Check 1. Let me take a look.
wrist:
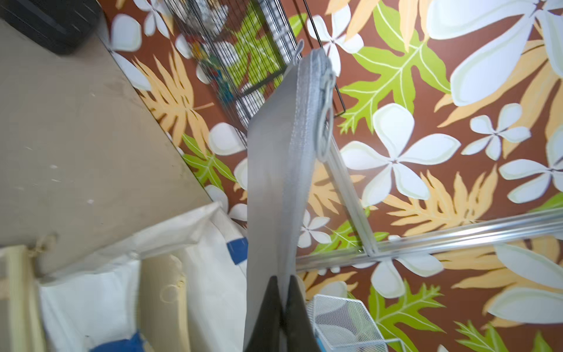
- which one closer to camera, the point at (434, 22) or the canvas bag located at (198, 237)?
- That's the canvas bag located at (198, 237).
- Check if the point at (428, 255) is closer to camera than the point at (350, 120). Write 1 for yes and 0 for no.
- 0
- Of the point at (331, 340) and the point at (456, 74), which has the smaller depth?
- That would be the point at (456, 74).
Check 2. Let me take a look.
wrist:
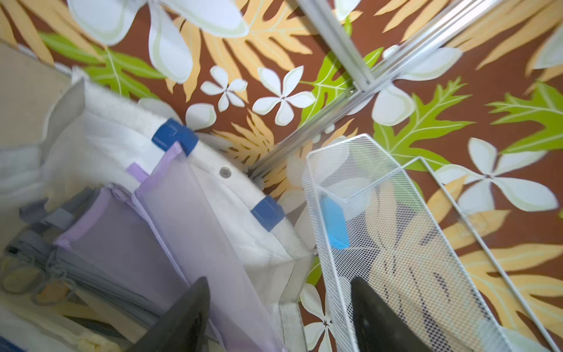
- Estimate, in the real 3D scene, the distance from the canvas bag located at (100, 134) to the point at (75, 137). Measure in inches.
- Estimated: 0.7 in.
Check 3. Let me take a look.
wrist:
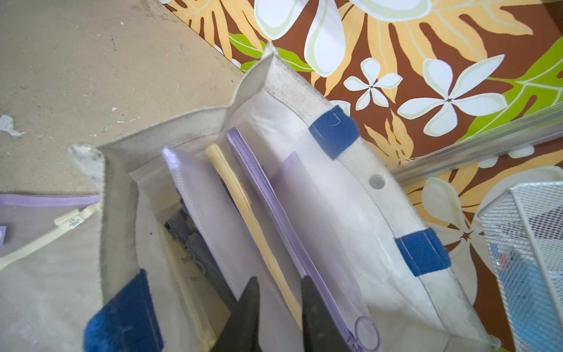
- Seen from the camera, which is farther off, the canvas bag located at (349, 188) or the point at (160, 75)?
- The point at (160, 75) sits farther back.
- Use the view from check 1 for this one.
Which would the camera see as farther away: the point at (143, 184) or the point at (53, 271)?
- It's the point at (143, 184).
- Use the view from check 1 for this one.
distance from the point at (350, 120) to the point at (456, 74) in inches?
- About 7.1 in apart.
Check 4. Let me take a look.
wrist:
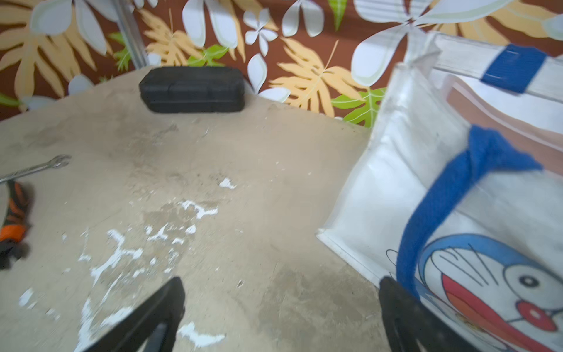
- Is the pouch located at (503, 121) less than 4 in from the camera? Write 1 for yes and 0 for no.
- 0
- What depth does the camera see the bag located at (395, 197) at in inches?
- 7.2 in, roughly.
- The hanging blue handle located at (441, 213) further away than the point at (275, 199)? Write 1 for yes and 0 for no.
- 0
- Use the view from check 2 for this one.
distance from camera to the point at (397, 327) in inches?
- Estimated at 2.5 in.
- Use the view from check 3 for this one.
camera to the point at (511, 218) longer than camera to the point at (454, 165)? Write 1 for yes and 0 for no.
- 0
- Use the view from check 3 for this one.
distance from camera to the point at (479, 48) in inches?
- I'd say 10.9 in.
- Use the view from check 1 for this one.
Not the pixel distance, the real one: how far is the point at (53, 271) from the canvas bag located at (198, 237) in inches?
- I'd say 9.5 in.
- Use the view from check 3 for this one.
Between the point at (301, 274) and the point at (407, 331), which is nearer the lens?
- The point at (301, 274) is closer.
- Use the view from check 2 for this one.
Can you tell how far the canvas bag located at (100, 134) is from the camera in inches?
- I'd say 7.6 in.
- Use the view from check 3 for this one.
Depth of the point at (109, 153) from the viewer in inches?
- That's 3.4 in.
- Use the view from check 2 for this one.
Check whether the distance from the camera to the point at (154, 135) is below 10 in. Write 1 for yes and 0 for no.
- 1
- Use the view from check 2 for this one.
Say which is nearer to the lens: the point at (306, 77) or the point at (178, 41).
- It looks like the point at (178, 41) is nearer.
